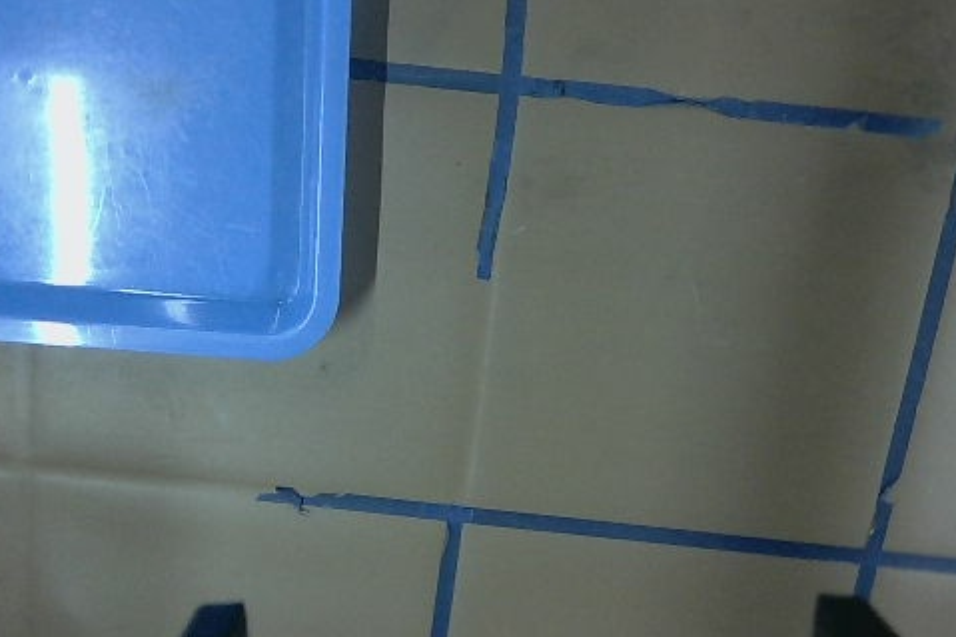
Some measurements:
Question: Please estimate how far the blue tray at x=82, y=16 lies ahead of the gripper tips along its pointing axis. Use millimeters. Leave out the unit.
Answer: 321

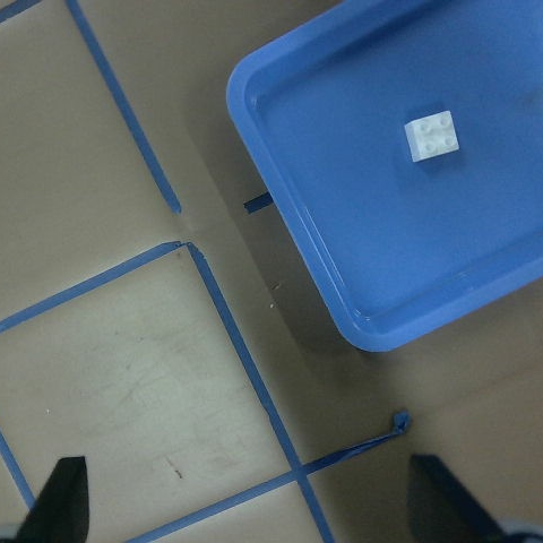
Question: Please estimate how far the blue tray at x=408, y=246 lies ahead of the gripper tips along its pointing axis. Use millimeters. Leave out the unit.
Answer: 308

